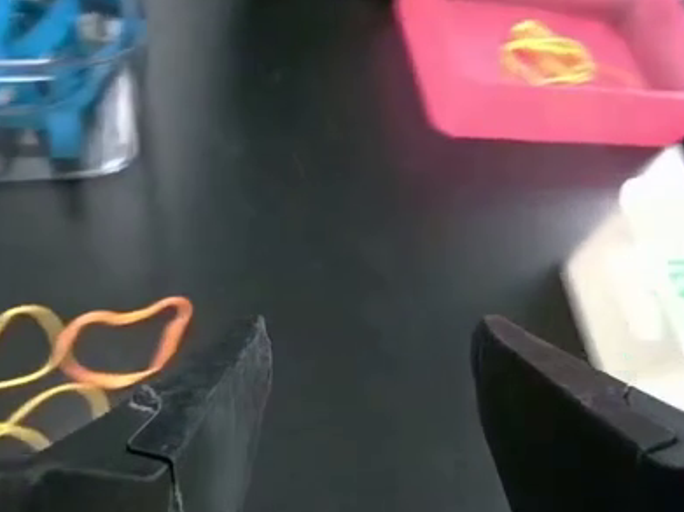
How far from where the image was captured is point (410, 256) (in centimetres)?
38.1

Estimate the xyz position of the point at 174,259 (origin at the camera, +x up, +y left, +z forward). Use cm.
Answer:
(-0.2, 10.1, 33.7)

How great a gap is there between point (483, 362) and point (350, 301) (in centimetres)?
25.2

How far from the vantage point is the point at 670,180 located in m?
0.486

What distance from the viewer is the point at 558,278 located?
0.404 m

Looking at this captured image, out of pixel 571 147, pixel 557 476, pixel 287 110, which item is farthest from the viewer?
pixel 571 147

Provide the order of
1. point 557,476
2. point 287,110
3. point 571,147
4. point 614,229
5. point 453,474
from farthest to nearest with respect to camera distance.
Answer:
point 571,147, point 287,110, point 614,229, point 453,474, point 557,476

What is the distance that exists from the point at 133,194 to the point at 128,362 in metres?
0.109

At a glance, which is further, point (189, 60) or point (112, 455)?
point (189, 60)

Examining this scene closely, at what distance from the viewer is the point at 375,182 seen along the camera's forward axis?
405mm

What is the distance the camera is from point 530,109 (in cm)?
42.5

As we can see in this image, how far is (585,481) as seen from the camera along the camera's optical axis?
7.2cm

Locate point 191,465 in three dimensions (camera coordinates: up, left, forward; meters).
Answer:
(-0.023, 0.016, 0.061)

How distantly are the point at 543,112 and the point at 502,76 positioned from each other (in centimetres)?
8.1

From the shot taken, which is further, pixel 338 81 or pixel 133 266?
pixel 338 81

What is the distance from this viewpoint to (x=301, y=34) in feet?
1.525

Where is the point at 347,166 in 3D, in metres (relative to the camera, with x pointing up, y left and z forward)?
(0.064, -0.003, 0.406)

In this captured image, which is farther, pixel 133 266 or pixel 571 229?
pixel 571 229

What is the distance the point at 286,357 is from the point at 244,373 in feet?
0.806

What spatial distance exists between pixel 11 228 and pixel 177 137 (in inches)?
4.69

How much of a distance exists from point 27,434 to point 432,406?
8.46 inches

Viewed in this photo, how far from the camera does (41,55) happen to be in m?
0.350

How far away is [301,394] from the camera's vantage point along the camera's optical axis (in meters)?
0.317
